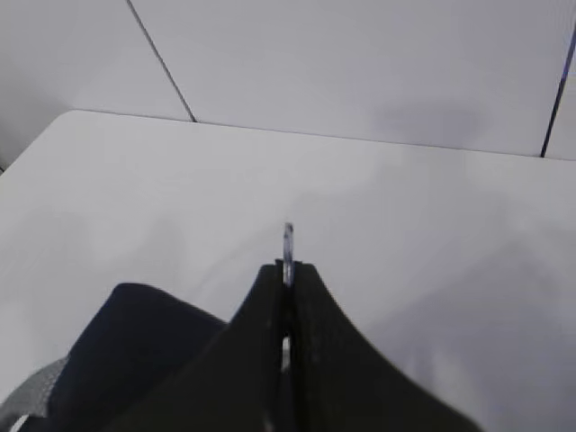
the spot at [235, 308] depth - 411 mm
farthest of the spot at [504, 35] and the spot at [54, 330] - the spot at [54, 330]
the spot at [327, 193] range from camera - 469 mm
the spot at [283, 87] depth from viewpoint - 491 mm
the spot at [301, 62] depth estimate - 453 mm
3D distance between the spot at [54, 330] and the spot at [504, 35] - 490 mm
the spot at [303, 102]–the spot at [235, 308] distance - 236 mm
